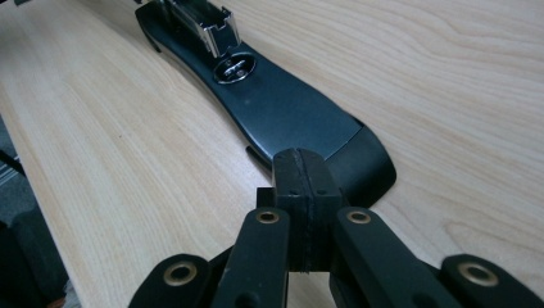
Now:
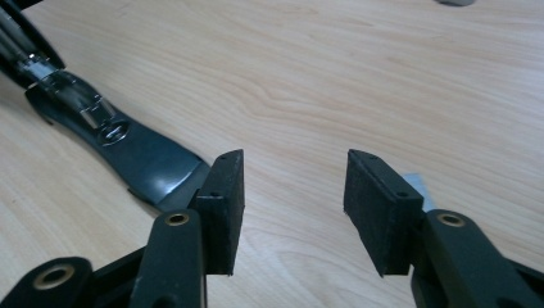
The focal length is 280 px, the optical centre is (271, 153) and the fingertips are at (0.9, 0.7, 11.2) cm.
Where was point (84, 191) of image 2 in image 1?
[198, 134]
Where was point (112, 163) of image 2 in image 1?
[229, 108]
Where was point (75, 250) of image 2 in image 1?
[190, 210]
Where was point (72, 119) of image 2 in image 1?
[183, 46]
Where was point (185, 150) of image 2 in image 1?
[337, 108]
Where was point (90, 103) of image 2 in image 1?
[212, 22]
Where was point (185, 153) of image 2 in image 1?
[338, 111]
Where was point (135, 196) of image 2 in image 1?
[257, 158]
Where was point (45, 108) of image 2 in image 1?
[154, 30]
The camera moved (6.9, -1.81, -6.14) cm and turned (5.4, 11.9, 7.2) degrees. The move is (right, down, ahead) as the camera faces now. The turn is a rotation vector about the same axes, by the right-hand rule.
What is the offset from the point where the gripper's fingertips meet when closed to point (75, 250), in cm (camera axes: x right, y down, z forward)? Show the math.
Same point in image 1: (190, 210)
Lens distortion: small
With the camera's turn undone = (190, 210) rotated by (-5.4, -11.9, -7.2) degrees = (130, 259)
Parallax in x = 130 - 75 = 55 px
Pixels from centre = 130 - 271 = -141 px
Depth = (focal length * move right - pixels from centre * move ahead) / parallax = (280 * 6.9 - (-141) * (-6.14)) / 55 = (1932 - 865.74) / 55 = 1066.26 / 55 = 19.4 cm
Right of the camera: about -13.8 cm
Down from the camera: about 6.8 cm
Offset = (right, down, depth) - fingertips = (-13.8, 6.8, 19.4) - (0.9, 0.7, 11.2) = (-14.7, 6.1, 8.2) cm
Between the fingers? no
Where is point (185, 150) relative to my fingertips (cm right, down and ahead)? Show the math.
Same point in image 1: (337, 108)
Lens distortion: small
With the camera's turn undone = (337, 108) rotated by (-5.4, -11.9, -7.2) degrees = (273, 132)
Parallax in x = 273 - 185 = 88 px
Pixels from centre = 273 - 271 = 2 px
Depth = (focal length * move right - pixels from centre * move ahead) / parallax = (280 * 6.9 - 2 * (-6.14)) / 88 = (1932 - (-12.28)) / 88 = 1944.28 / 88 = 22.1 cm
Right of the camera = (x - centre x) * depth / focal length = (185 - 271) * 22.1 / 280 = -6.8 cm
Down from the camera = (y - centre y) * depth / focal length = (150 - 153) * 22.1 / 280 = -0.2 cm
Offset = (right, down, depth) - fingertips = (-6.8, -0.2, 22.1) - (0.9, 0.7, 11.2) = (-7.7, -0.9, 10.9) cm
Between the fingers? no
